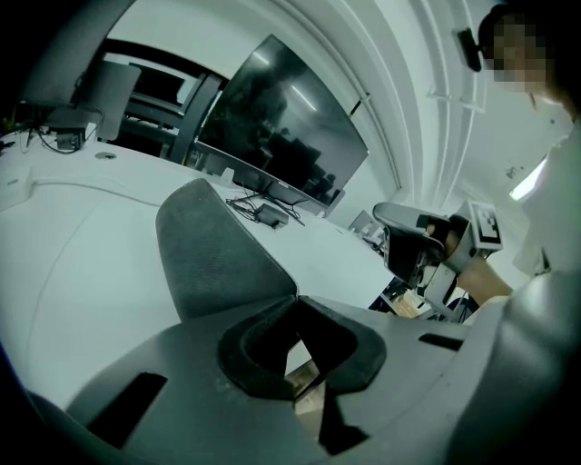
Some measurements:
Input: i need the depth for the surface at (336, 226)
No need to be exact. Use a full sentence.
Output: The estimated depth of the surface at (336, 226) from the camera is 1.05 metres.
Input: How far back from the lens is the surface at (403, 193)? No need to be exact. Use a full sentence.
Output: The depth of the surface at (403, 193) is 1.89 metres.
Input: How far off is the surface at (261, 121) from whoever took this picture? No need to be exact. Use a full sentence.
Output: The surface at (261, 121) lies at roughly 0.31 metres from the camera.
Input: Which one is more in the foreground, the surface at (321, 113) or the surface at (370, 115)? Use a full sentence.
Output: Weighing the surface at (321, 113) against the surface at (370, 115) for camera distance, the nearer is the surface at (321, 113).
Input: Work out how far the surface at (309, 204) is from the camera's viewpoint. No need to be exact. Use a full sentence.
Output: Measured from the camera, the surface at (309, 204) is 0.79 metres away.
